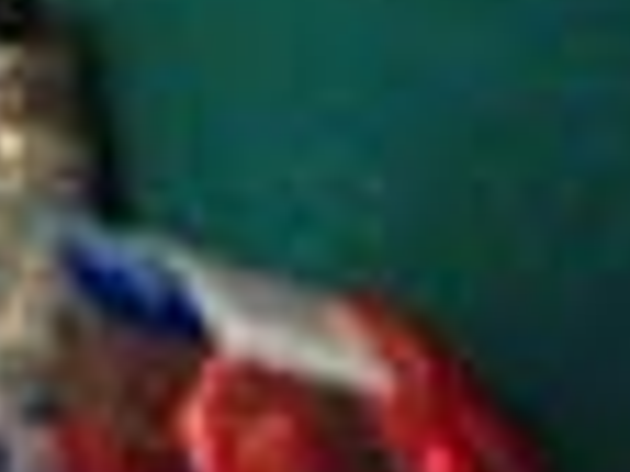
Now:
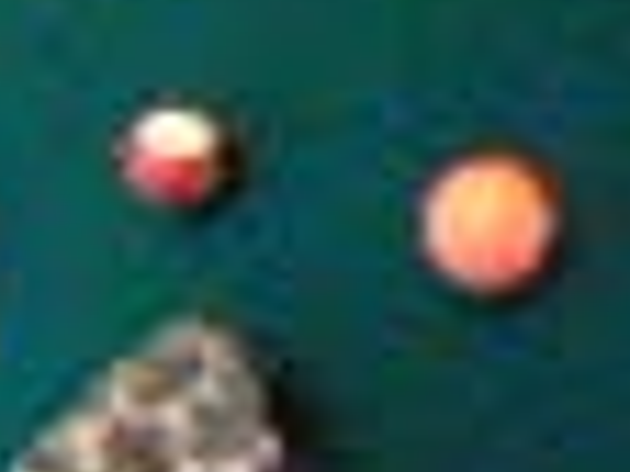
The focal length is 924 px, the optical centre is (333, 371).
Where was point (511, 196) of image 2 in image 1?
out of view
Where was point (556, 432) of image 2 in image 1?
out of view
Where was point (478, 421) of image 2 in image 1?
out of view
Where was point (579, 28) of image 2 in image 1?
out of view
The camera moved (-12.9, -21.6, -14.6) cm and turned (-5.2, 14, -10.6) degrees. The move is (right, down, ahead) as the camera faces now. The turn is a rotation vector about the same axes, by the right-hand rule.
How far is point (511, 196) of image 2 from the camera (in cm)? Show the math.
Match in image 1: out of view, so can't triangulate
Depth ≈ 36.2 cm
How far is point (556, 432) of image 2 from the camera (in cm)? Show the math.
Match in image 1: out of view, so can't triangulate
Depth ≈ 38.0 cm
